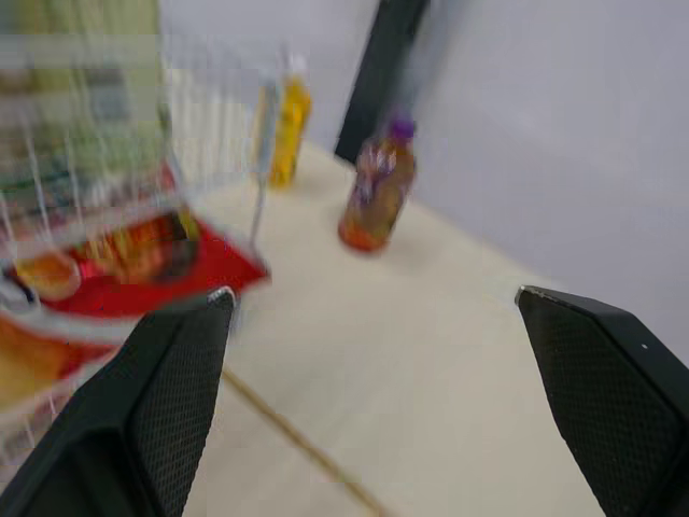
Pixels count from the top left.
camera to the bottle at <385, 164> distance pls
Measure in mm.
411mm

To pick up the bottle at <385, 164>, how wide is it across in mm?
57mm

